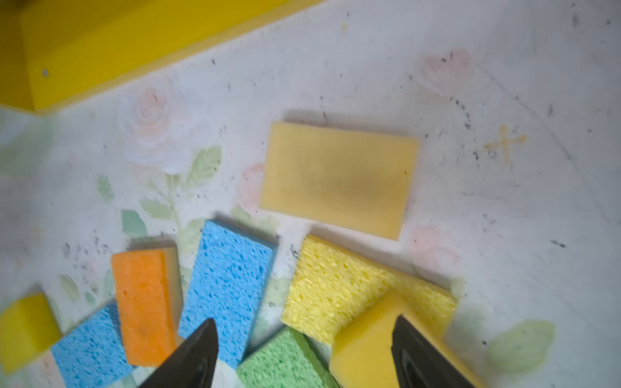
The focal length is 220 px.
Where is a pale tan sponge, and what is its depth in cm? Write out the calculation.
Pixel: (339, 175)
Opposite edges: (265, 166), (409, 189)
Apparent span = sqrt((409 - 265)**2 + (189 - 166)**2) = 146 px
Physical span ~ 11.5 cm
Depth = focal length * physical span / apparent span = 220 * 11.5 / 146 = 17.3 cm
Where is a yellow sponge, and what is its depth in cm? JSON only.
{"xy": [339, 285], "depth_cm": 17.6}
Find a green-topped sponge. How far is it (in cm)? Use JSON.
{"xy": [283, 364], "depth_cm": 19.0}
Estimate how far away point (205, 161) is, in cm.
22.2
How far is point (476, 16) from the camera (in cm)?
15.6
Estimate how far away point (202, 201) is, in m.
0.225
